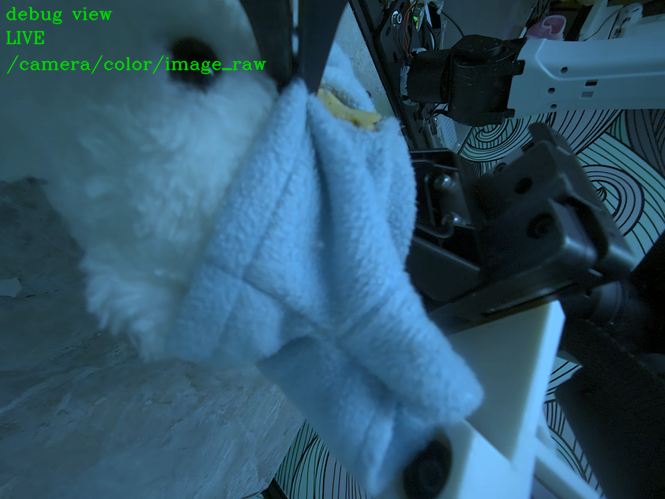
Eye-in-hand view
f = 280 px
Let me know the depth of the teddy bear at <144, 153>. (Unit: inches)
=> The teddy bear at <144, 153> sits about 2.4 inches away.
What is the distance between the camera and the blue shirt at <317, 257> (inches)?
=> Somewhere near 2.7 inches.
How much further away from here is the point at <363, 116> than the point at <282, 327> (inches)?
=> My estimate is 0.9 inches.
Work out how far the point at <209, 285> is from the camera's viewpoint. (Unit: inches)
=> About 2.4 inches.
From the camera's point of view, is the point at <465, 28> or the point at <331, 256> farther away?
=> The point at <465, 28> lies farther out.
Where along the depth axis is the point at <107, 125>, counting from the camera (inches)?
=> It's about 2.5 inches away.
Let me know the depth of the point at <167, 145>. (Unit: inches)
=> Close to 2.4 inches.
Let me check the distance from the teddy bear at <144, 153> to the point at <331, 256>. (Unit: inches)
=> ~2.0 inches
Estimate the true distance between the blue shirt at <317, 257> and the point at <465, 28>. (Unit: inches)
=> Close to 24.8 inches.
